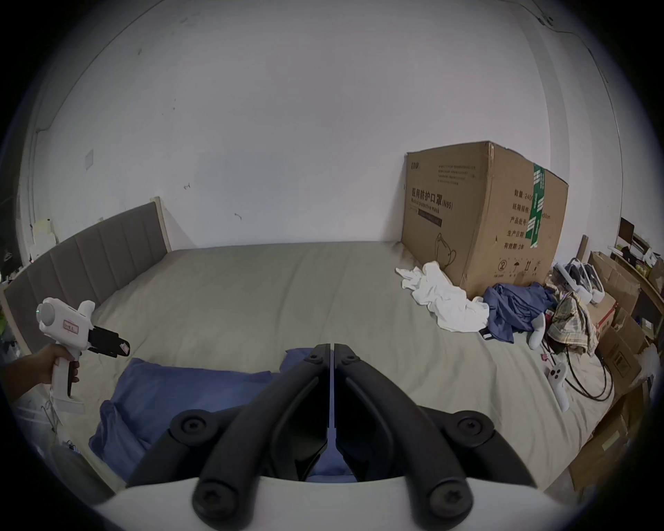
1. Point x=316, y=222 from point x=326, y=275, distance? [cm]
about 43.2cm
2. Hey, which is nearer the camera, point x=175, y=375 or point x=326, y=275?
point x=175, y=375
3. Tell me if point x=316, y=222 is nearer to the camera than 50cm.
no
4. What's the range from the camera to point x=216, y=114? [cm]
about 74.4cm
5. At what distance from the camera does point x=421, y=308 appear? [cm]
about 53.1cm
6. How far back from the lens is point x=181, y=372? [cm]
about 31.0cm
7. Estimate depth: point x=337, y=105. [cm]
about 77.1cm
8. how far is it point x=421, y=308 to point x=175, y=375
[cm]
about 66.3cm
